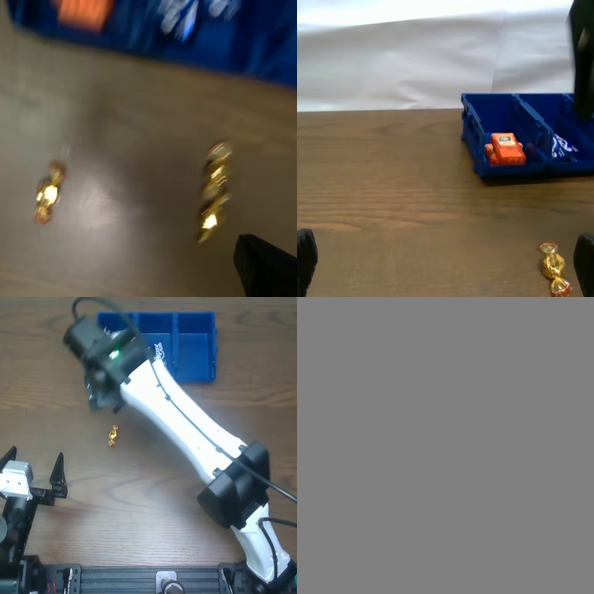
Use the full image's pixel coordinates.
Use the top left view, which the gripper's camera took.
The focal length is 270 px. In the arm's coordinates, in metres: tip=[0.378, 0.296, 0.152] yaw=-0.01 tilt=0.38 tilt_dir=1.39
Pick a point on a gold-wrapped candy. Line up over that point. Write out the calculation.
Gold-wrapped candy: at (48, 194)
Going straight down, the gripper lands at: (102, 160)
Offset right in the picture ≈ -0.052 m
Offset up in the picture ≈ -0.033 m
Picture right, in the arm's axes = (cos(yaw), sin(yaw)) = (cos(-0.01), sin(-0.01)) = (1.000, -0.010)
Picture up, in the arm's axes = (-sin(yaw), cos(yaw)) = (0.010, 1.000)
Move = offset right · picture right + offset up · picture up = -0.052 · (1.000, -0.010) + (-0.033) · (0.010, 1.000) = (-0.052, -0.032) m
Target = tip + move = (0.378, 0.296) + (-0.052, -0.032) = (0.326, 0.264) m
Distance to move = √((-0.052)² + (-0.032)²) = 0.061 m
Lined up before the move (within 0.02 m)? 0.061 ≥ 0.02, so no
